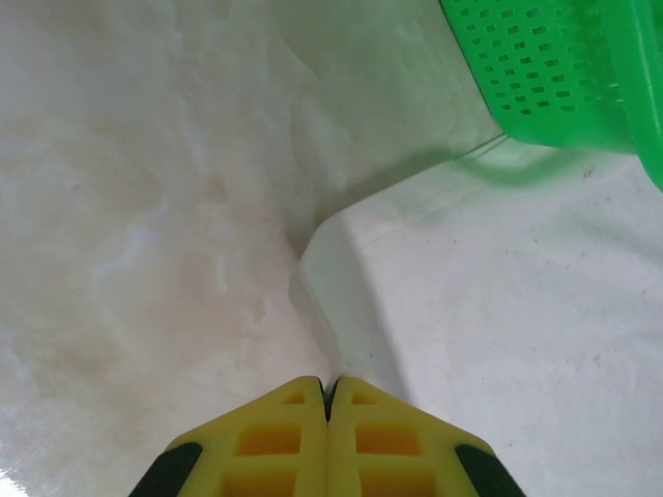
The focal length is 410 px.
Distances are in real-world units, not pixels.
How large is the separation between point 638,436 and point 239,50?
1.473 ft

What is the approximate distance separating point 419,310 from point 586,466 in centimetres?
23.9

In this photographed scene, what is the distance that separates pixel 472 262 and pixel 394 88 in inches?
4.30

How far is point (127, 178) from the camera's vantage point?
0.151 meters

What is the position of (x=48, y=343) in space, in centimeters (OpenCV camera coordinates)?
(-9.9, 3.3, 14.4)

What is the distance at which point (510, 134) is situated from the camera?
22.4cm

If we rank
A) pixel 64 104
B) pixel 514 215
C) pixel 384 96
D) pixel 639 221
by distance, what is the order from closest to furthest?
pixel 64 104 → pixel 384 96 → pixel 514 215 → pixel 639 221

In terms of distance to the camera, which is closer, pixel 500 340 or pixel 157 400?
pixel 157 400

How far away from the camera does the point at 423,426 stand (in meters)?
0.070

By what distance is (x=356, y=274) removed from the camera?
0.203 m

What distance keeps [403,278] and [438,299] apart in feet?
0.097

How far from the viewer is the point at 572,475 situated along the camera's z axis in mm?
320

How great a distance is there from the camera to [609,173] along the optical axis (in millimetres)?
296

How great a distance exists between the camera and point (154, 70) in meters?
0.151

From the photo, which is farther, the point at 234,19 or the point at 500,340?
the point at 500,340

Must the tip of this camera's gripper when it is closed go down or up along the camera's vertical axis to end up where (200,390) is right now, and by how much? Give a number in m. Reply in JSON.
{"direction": "down", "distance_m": 0.025}

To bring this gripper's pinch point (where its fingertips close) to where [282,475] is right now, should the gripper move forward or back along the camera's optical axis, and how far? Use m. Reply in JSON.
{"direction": "back", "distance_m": 0.035}

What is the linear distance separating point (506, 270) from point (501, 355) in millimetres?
56

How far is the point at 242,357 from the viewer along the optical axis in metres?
0.180

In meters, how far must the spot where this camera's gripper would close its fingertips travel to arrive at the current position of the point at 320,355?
0.106

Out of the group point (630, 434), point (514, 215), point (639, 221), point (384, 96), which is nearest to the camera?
point (384, 96)

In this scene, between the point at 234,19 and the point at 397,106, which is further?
the point at 397,106

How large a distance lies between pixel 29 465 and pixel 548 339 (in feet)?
0.978

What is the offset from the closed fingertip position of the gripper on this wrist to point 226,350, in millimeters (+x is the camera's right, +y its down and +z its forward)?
(-43, 8, 82)

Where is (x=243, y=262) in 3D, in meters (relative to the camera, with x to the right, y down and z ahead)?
(-0.035, 0.005, 0.175)

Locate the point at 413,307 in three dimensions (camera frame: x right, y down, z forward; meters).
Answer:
(0.049, 0.030, 0.223)

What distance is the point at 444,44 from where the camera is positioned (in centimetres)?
21.3
